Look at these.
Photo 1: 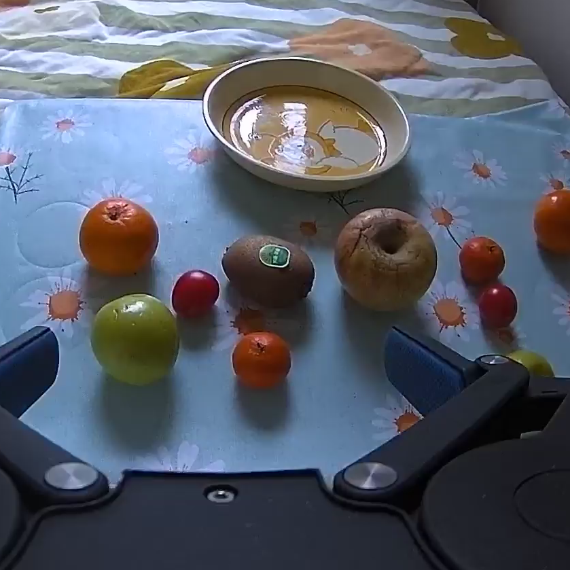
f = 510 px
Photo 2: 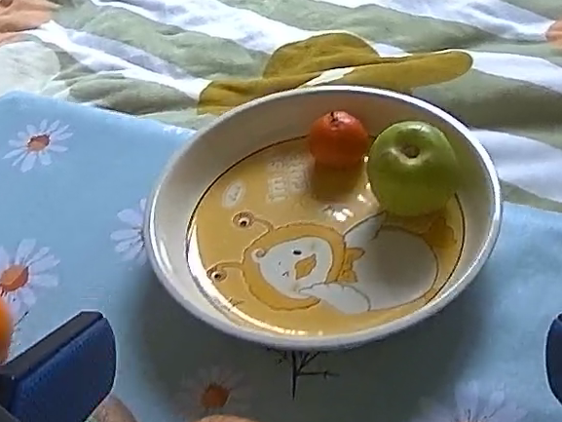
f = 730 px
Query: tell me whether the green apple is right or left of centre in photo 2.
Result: right
